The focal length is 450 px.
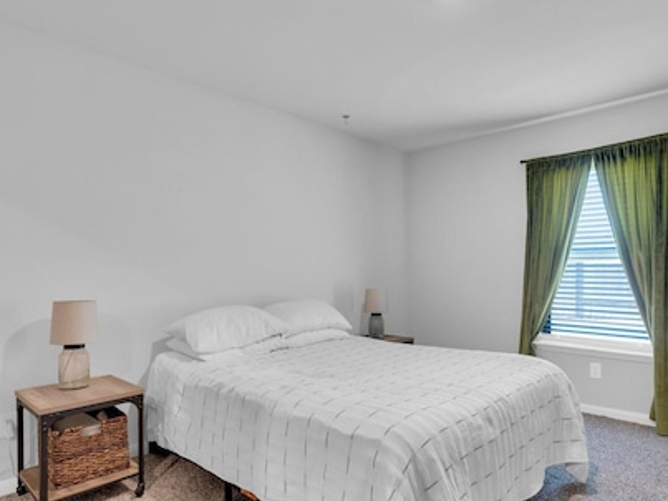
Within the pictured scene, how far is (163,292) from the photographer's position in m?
3.07

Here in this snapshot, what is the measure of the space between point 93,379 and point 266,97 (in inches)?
92.1

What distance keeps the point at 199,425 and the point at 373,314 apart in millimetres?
2183

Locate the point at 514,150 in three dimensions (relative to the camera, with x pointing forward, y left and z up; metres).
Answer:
(4.31, -1.68, 0.92)

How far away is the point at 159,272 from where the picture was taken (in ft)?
10.0

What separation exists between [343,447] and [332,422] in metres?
0.11

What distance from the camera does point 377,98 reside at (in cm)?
361

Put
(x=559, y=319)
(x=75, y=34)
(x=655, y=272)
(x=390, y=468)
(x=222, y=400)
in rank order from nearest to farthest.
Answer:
(x=390, y=468)
(x=222, y=400)
(x=75, y=34)
(x=655, y=272)
(x=559, y=319)

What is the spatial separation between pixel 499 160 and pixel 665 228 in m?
1.49

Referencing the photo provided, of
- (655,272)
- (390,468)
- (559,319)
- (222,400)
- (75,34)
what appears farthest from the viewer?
(559,319)

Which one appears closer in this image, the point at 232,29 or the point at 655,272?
the point at 232,29

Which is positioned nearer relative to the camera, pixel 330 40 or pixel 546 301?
pixel 330 40

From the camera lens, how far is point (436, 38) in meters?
2.72

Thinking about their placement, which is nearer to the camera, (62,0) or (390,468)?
(390,468)

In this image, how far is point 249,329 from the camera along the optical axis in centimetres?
297

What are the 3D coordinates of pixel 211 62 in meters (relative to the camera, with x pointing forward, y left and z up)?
(2.97, 0.80, 1.20)

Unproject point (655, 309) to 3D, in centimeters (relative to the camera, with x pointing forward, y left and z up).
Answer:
(341, -239, -45)

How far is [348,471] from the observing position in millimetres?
1600

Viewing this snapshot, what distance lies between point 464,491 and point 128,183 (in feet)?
8.50

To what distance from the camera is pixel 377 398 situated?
74.9 inches

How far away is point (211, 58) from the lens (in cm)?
293

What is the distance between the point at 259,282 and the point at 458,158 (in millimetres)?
2464

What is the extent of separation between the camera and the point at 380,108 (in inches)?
150
